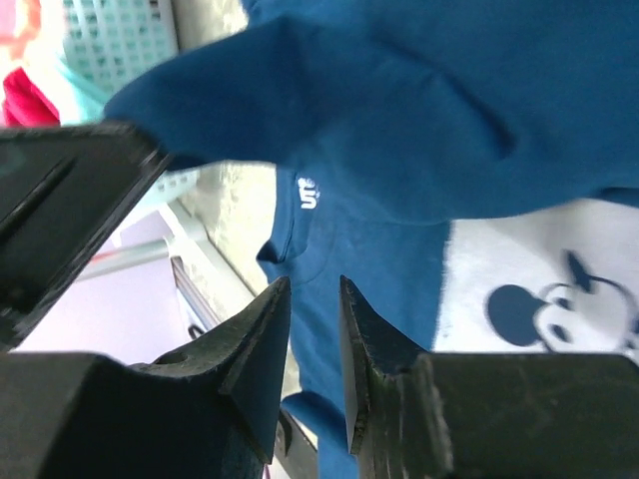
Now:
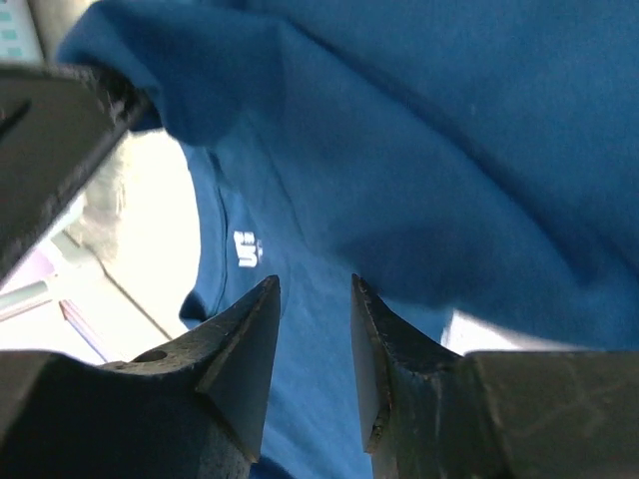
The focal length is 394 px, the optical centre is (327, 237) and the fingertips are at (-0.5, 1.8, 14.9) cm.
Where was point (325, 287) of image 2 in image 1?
[360, 217]
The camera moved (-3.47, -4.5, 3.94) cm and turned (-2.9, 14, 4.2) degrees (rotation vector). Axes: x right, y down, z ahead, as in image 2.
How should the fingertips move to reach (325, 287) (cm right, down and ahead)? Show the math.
Match in image 1: (360, 217)
Lens distortion: small
Corrected for the turn = (360, 217) rotated by (2.9, -14, -4.2) degrees = (261, 198)
Shift in y = 198 - 287 = -89 px
Pixels from centre = 198 - 237 = -39 px
Depth = (focal length · move down - pixels from centre · move ahead) / shift = (394 · (-4.5) - (-39) · 3.94) / (-89) = (-1773 - (-153.66)) / (-89) = -1619.34 / (-89) = 18.2 cm
Right of the camera = (x - centre x) · depth / focal length = (325 - 327) · 18.2 / 394 = -0.1 cm
Down from the camera = (y - centre y) · depth / focal length = (287 - 237) · 18.2 / 394 = 2.3 cm
From the fingertips = (right, down, depth) - fingertips = (-0.1, 2.3, 18.2) - (-0.5, 1.8, 14.9) = (0.4, 0.5, 3.3) cm
Would the fingertips close on that exact spot? no
